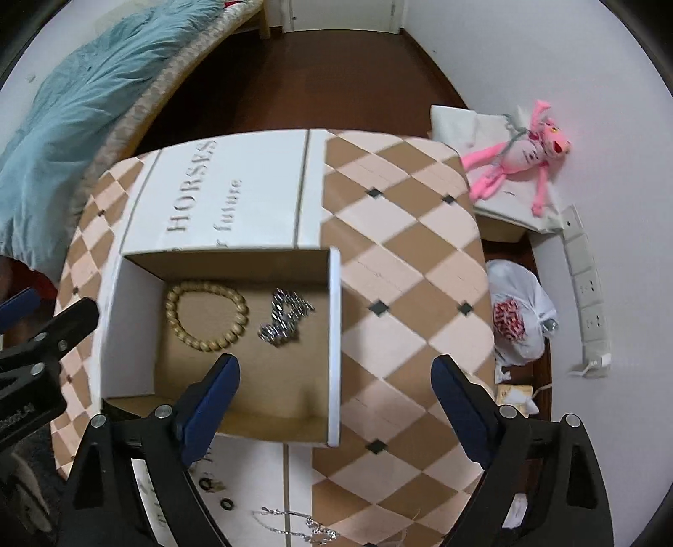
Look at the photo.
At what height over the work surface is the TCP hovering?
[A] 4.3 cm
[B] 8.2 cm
[B] 8.2 cm
